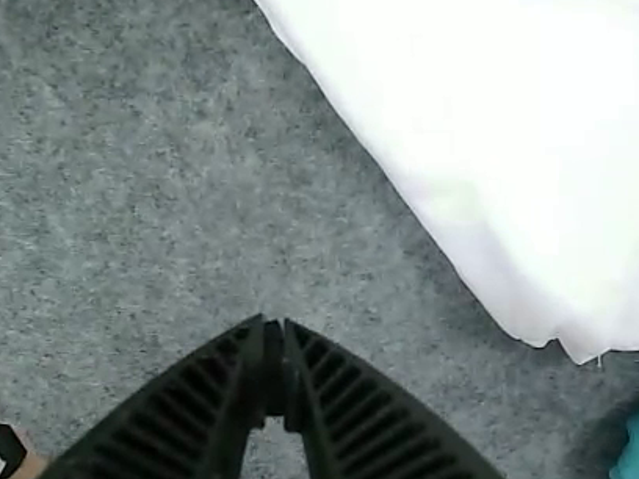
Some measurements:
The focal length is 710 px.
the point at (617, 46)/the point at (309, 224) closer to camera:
point at (617, 46)
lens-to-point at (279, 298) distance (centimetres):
22.2
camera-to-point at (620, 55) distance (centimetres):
18.4
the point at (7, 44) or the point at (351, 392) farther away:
point at (7, 44)
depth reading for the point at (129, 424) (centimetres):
10.1
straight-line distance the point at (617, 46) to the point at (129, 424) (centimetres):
15.3
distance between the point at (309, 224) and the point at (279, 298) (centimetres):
2.7
